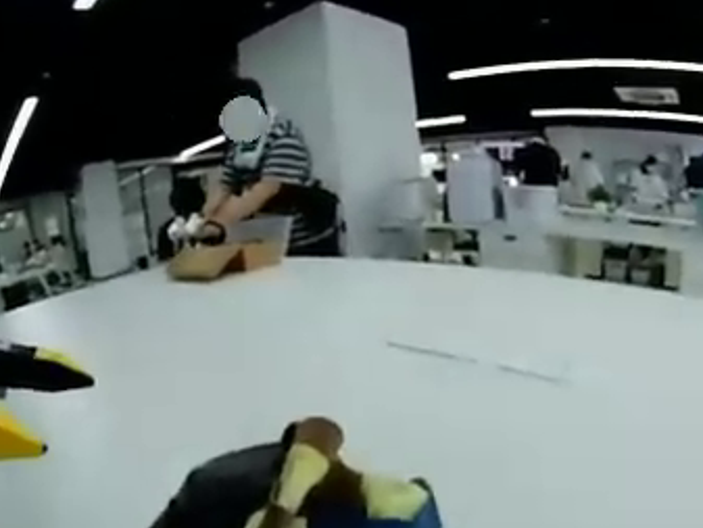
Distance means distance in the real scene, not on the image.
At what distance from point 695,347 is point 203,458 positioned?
69.4cm

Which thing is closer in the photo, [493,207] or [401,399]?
[401,399]

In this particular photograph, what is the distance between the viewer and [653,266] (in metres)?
4.02

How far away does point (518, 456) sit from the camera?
32.8 centimetres

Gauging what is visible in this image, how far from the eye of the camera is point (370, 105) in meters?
3.17

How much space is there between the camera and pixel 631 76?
4.75 meters

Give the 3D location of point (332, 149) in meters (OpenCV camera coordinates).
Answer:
(-0.118, -0.792, 2.966)

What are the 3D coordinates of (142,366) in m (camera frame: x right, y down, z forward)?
(-0.322, 0.148, 0.617)

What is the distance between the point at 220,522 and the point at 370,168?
303.0 cm

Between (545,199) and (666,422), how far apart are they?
2.30 metres

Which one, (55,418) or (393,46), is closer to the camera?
(55,418)

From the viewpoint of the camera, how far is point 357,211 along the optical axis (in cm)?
302.4

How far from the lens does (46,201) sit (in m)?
4.84

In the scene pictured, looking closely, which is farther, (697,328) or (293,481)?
(697,328)

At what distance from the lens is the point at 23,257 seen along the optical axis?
458.2cm

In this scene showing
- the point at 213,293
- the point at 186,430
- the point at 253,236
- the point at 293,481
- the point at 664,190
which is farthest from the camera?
the point at 664,190

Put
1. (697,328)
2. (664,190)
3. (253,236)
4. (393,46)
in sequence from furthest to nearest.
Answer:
1. (664,190)
2. (393,46)
3. (253,236)
4. (697,328)

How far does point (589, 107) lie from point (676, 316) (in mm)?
6155

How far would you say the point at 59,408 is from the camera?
0.47m

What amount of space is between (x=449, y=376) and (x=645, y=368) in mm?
272

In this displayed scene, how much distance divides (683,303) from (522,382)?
61.0 centimetres

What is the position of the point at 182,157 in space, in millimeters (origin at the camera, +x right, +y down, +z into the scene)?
(-2287, -1568, 5750)

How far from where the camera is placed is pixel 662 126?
4.99 meters
